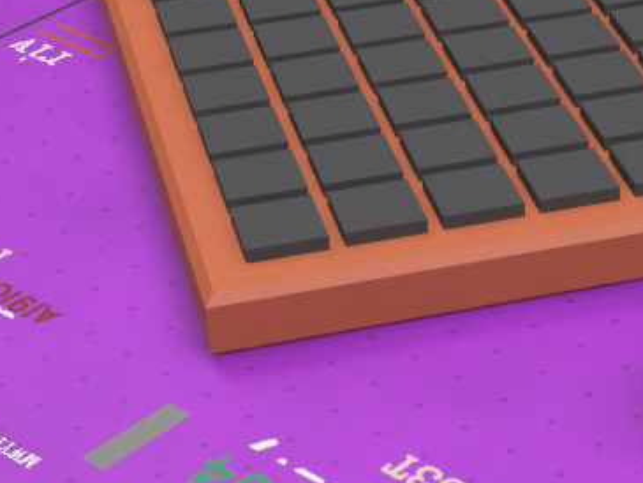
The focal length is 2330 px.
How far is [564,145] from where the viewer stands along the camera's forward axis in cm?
45.8

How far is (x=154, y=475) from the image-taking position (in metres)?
0.404

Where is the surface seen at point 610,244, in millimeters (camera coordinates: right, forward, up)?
(54, 437, -1)

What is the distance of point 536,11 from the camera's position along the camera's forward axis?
20.05 inches

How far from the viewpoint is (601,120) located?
1.526 ft

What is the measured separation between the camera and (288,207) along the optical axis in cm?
44.4

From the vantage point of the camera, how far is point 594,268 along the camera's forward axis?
0.439 m

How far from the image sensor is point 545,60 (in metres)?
0.494

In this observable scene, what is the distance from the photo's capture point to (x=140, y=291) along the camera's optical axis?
1.489ft

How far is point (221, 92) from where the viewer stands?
1.595 feet
